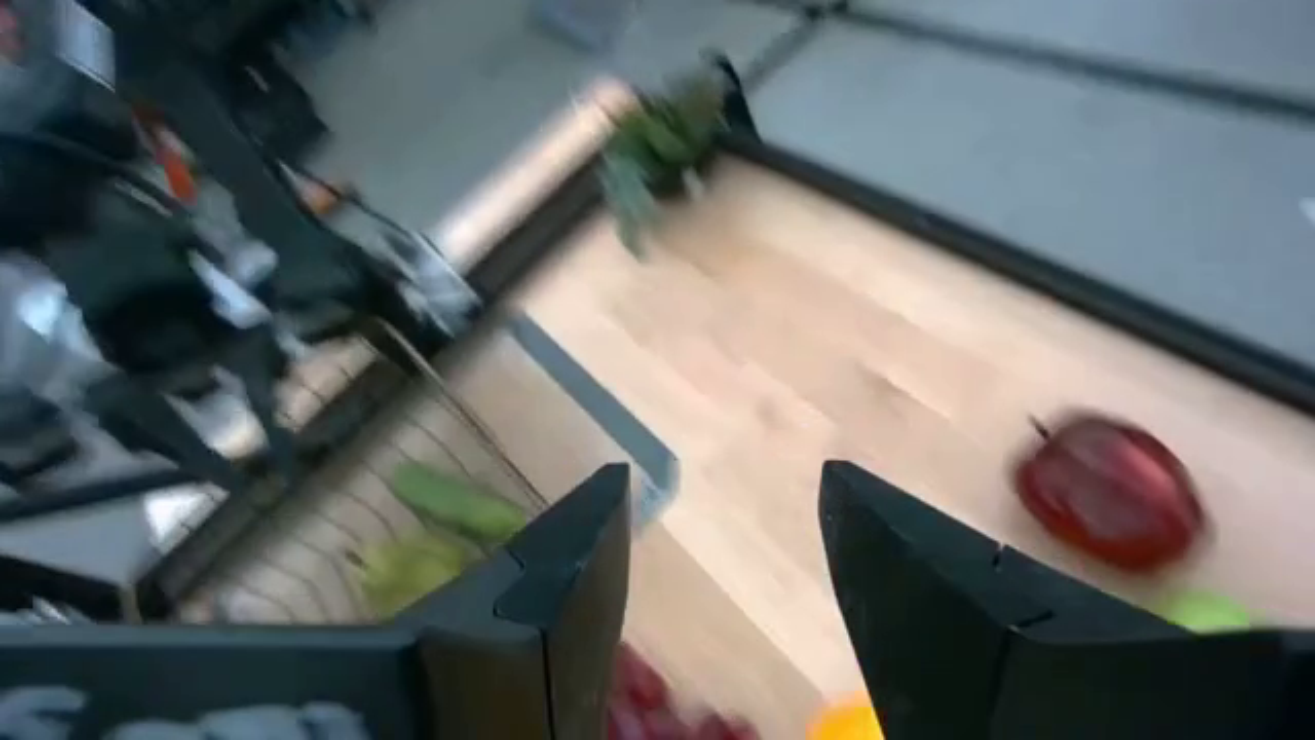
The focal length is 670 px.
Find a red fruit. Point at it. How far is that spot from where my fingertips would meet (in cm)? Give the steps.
Where the fingertips would meet: pixel (724, 486), depth ≈ 10.9 cm
Red fruit: pixel (1102, 482), depth ≈ 32.3 cm
Ahead = object depth − fingertip depth = 32.3 − 10.9 = 21.4 cm
Right of the fingertips ≈ 20.7 cm
Down from the fingertips ≈ 3.5 cm
Total distance = √(ahead² + right² + down²) = √(21.4² + 20.7² + 3.5²) = 30.0 cm
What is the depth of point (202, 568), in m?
0.64
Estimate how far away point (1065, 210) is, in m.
1.45
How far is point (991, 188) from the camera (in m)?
1.56
